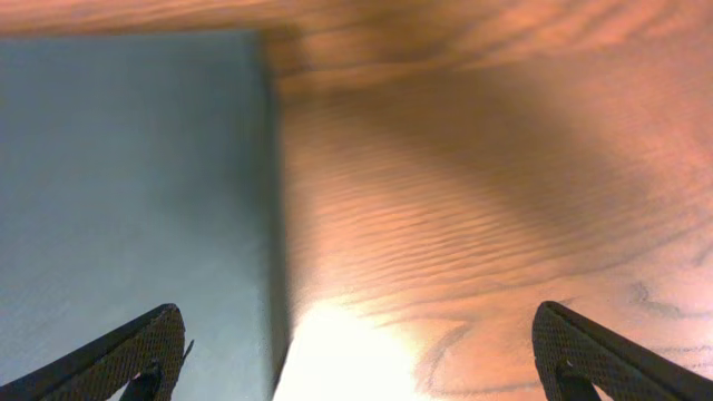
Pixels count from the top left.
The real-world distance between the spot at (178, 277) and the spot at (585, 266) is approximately 29.1 centimeters.
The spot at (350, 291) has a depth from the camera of 25.3 centimeters.
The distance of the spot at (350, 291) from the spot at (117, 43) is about 24.0 centimeters.
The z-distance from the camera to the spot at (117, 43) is 25.3 centimeters.
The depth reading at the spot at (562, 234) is 26.5 centimeters.
